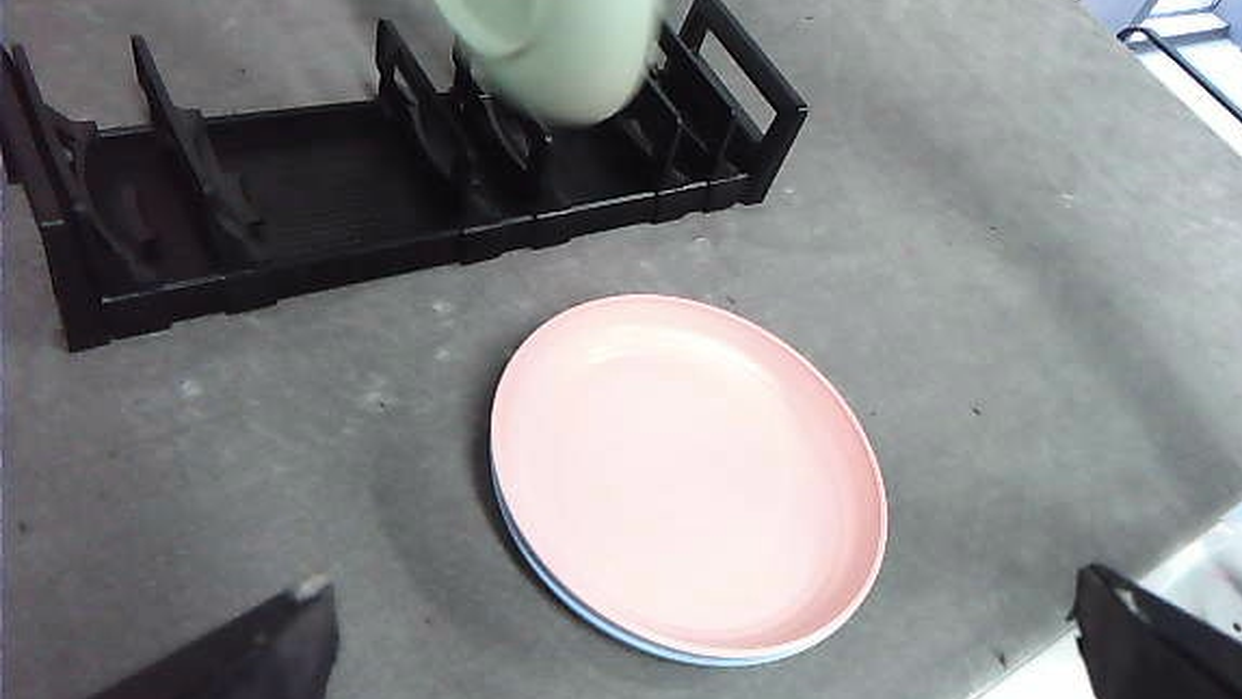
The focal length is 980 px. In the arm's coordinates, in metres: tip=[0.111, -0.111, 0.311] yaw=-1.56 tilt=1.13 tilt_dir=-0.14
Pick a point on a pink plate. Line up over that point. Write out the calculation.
Pink plate: pixel (689, 477)
Where the gripper would land: below the image
Error right in the image ≈ 0.079 m
Error up in the image ≈ 0.233 m
Image right, in the arm's axes = (cos(yaw), sin(yaw)) = (cos(-1.56), sin(-1.56)) = (0.011, -1.000)
Image up, in the arm's axes = (-sin(yaw), cos(yaw)) = (1.000, 0.011)
Move = error right × image right + error up × image up = 0.079 × (0.011, -1.000) + 0.233 × (1.000, 0.011) = (0.234, -0.076) m
Target = tip + move = (0.111, -0.111) + (0.234, -0.076) = (0.345, -0.187) m
Distance to move = √(0.234² + (-0.076)²) = 0.246 m
Already lined up (within 0.02 m)? 0.246 ≥ 0.02, so no
